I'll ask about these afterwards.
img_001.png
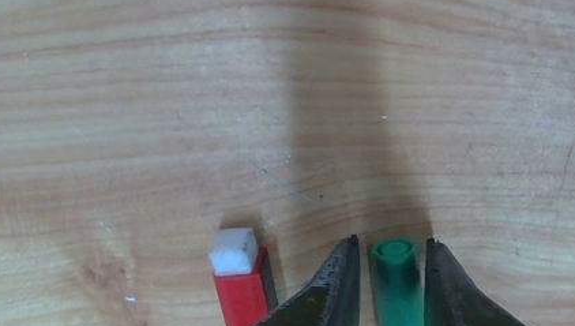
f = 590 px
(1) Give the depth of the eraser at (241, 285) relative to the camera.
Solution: Roughly 14.5 cm from the viewpoint.
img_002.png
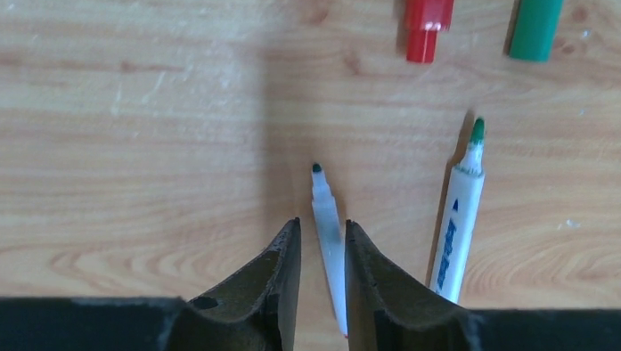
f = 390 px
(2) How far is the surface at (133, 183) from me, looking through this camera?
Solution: 14.9 cm from the camera.
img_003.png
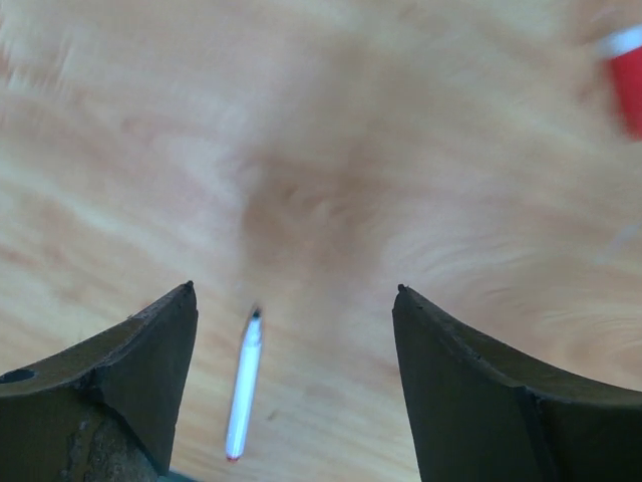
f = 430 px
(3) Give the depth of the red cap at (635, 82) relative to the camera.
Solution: 16.6 cm from the camera.
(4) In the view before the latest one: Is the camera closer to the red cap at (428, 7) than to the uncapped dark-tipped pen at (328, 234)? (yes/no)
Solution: yes
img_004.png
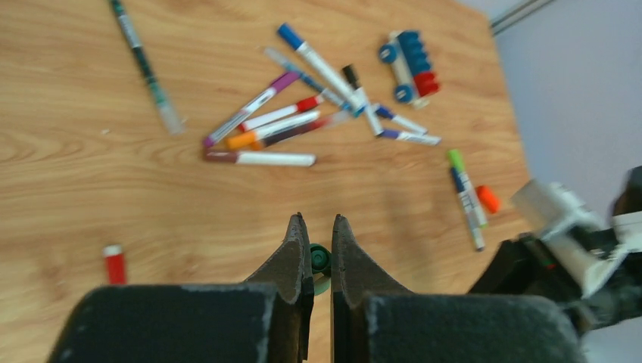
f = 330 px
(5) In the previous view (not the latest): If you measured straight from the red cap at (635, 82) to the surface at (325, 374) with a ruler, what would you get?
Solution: 17.6 cm
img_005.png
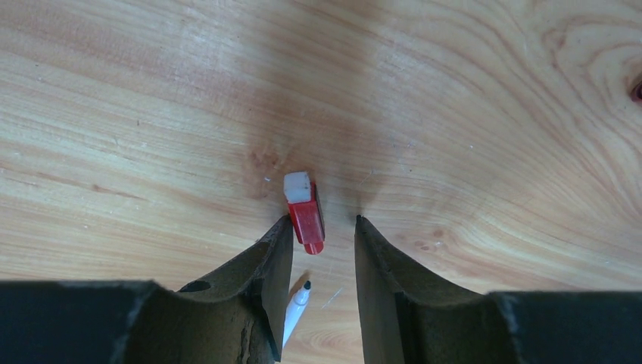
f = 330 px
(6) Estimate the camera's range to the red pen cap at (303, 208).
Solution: About 13.5 cm from the camera.
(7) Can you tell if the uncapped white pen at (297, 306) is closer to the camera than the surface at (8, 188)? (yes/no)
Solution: no
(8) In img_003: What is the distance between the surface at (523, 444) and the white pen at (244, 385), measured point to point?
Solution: Estimated: 17.0 cm.
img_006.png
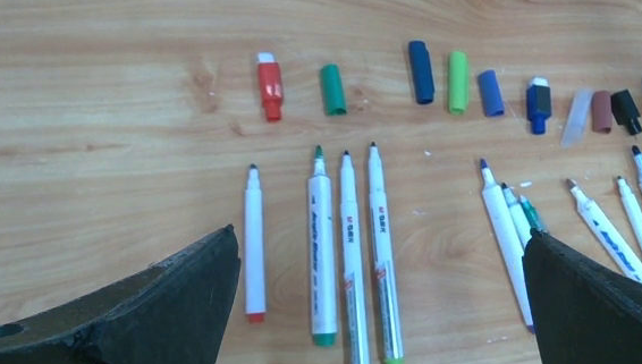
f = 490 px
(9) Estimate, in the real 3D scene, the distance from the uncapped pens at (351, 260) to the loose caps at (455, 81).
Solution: Looks like 13.6 cm.
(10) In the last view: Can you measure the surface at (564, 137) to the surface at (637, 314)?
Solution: approx 27.1 cm
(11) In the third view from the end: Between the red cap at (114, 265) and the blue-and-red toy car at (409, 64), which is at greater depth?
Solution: The blue-and-red toy car is further away.
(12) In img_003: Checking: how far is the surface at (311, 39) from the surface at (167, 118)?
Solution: Roughly 6.6 cm in a straight line.
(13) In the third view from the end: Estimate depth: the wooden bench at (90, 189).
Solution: Maybe 25.3 cm.
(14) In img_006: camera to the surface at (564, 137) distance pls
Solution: 32.0 cm, roughly.
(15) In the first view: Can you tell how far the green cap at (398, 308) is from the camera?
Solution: It's about 14.6 cm away.
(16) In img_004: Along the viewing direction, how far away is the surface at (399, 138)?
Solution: 47.1 cm or so.
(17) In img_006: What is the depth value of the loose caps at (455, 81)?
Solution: The depth is 31.3 cm.
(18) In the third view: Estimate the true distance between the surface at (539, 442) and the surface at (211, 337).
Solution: I get 16.8 cm.
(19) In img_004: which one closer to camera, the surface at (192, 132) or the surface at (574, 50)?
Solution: The surface at (192, 132).
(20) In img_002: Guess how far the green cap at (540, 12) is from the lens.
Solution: Close to 11.9 cm.
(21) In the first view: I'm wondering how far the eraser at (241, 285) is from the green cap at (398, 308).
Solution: Around 3.9 cm, point to point.
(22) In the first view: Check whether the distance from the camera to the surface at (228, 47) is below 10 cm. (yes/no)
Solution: no
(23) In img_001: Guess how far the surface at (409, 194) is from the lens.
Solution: It's about 14.4 cm away.
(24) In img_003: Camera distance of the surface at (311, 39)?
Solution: 16.7 cm, roughly.
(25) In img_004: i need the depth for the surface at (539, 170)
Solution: 72.0 cm.
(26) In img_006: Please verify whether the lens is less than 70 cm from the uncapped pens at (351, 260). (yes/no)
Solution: yes
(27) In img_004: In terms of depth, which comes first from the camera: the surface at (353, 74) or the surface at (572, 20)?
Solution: Pretty sure it's the surface at (353, 74).
